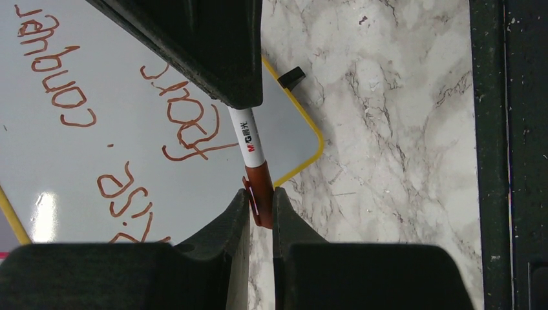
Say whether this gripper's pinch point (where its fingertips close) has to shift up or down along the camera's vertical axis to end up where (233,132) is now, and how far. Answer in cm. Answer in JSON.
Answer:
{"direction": "up", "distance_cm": 4.6}

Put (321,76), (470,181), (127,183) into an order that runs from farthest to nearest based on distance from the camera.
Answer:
(321,76) → (470,181) → (127,183)

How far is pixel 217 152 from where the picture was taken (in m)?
0.28

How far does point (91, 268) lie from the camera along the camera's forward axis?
0.104 ft

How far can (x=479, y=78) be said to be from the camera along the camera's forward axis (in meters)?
0.25

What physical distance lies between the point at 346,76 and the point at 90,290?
1.036ft

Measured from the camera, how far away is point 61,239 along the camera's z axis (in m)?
0.22

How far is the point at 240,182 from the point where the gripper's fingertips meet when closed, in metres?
0.13

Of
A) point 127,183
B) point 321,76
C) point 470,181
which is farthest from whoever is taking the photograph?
point 321,76

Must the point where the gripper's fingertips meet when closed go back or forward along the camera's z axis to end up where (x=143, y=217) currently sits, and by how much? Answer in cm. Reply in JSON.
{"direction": "forward", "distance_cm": 9.3}

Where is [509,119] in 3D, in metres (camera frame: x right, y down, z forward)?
(0.210, -0.035, 0.250)

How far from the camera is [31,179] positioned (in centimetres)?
23.1

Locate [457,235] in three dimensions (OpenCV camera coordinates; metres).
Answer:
(0.190, 0.081, 0.290)

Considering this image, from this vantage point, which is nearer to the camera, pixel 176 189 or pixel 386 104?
pixel 176 189

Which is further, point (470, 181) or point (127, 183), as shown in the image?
point (470, 181)

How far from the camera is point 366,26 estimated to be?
290 millimetres

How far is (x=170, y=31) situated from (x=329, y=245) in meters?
0.09

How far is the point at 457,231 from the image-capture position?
29.0cm

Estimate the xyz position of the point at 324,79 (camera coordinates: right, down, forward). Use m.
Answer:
(0.055, -0.091, 0.324)

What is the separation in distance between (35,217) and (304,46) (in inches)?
12.09

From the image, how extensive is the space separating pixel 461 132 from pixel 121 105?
0.33 m

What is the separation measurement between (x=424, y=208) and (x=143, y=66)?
1.091 ft

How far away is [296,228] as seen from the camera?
0.09 meters

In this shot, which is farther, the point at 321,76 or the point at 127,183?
the point at 321,76

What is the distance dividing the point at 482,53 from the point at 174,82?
295mm

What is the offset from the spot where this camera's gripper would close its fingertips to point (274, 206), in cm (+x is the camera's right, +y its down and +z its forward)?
(0.6, 0.1, -3.7)

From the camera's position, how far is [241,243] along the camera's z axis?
7.6cm
